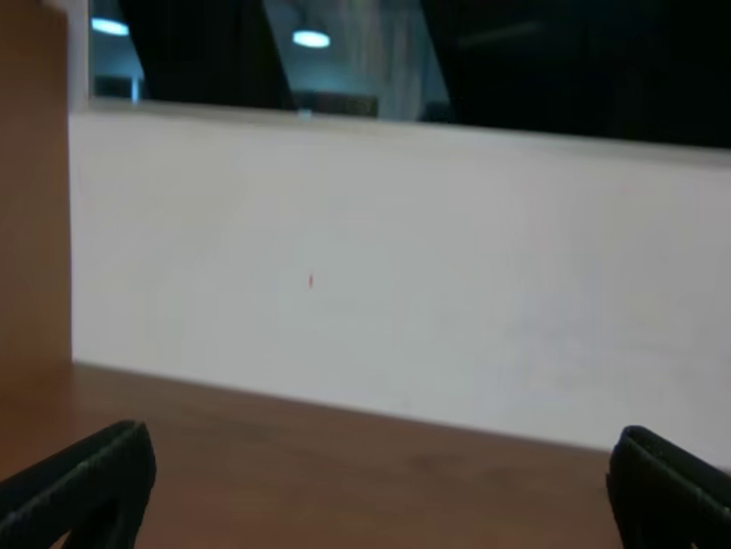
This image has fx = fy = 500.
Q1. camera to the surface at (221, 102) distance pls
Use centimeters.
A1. About 67.1 centimeters

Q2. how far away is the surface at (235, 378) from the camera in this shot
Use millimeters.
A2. About 707 millimeters

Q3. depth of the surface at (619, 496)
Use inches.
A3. About 3.6 inches

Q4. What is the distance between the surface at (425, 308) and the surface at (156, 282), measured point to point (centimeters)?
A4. About 37.9 centimeters

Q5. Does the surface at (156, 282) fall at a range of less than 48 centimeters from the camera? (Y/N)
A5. N

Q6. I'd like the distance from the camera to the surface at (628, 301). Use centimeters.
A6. About 58.3 centimeters

